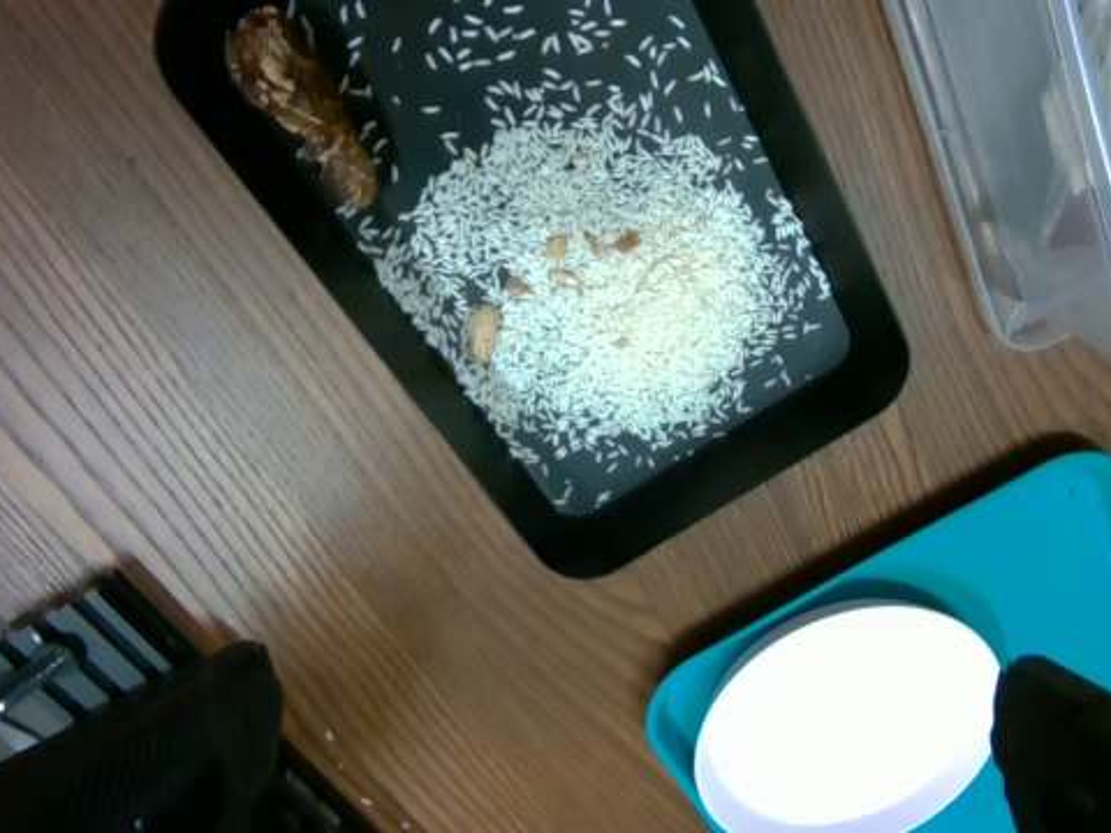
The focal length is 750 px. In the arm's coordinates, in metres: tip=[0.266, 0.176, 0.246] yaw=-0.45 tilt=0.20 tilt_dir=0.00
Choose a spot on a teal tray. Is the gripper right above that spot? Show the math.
Teal tray: at (1038, 563)
Where the gripper would land: (539, 291)
Offset right in the image ≈ 0.280 m
Offset up in the image ≈ -0.165 m
Image right, in the arm's axes = (cos(yaw), sin(yaw)) = (cos(-0.45), sin(-0.45)) = (0.900, -0.435)
Image up, in the arm's axes = (-sin(yaw), cos(yaw)) = (0.435, 0.900)
Move = offset right · image right + offset up · image up = 0.280 · (0.900, -0.435) + (-0.165) · (0.435, 0.900) = (0.180, -0.270) m
Goal = tip + move = (0.266, 0.176) + (0.180, -0.270) = (0.446, -0.094) m
Length of the move = √(0.180² + (-0.270)²) = 0.324 m
Lined up (within 0.02 m)? 0.324 ≥ 0.02, so no
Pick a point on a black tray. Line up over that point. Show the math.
Black tray: at (589, 544)
Where the gripper would land: (539, 291)
Offset right in the image ≈ 0.019 m
Offset up in the image ≈ -0.122 m
Image right, in the arm's axes = (cos(yaw), sin(yaw)) = (cos(-0.45), sin(-0.45)) = (0.900, -0.435)
Image up, in the arm's axes = (-sin(yaw), cos(yaw)) = (0.435, 0.900)
Move = offset right · image right + offset up · image up = 0.019 · (0.900, -0.435) + (-0.122) · (0.435, 0.900) = (-0.036, -0.118) m
Goal = tip + move = (0.266, 0.176) + (-0.036, -0.118) = (0.230, 0.058) m
Length of the move = √((-0.036)² + (-0.118)²) = 0.123 m
Lined up before moving (within 0.02 m)? 0.123 ≥ 0.02, so no
